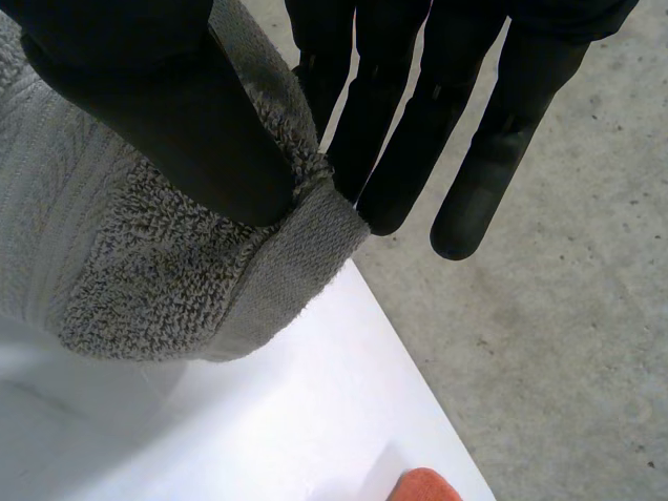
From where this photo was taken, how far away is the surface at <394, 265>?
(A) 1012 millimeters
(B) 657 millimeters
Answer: B
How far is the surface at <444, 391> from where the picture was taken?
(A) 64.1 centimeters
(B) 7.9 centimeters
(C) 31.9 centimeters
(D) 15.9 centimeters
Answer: A
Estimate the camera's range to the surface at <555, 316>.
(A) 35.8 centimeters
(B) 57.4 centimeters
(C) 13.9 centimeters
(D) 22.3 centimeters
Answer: B
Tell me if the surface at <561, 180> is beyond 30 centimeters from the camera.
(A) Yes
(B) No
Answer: A
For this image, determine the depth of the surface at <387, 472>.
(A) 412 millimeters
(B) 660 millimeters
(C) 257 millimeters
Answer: A
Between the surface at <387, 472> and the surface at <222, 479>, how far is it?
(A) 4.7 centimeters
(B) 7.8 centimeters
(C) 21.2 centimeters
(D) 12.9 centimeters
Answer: C
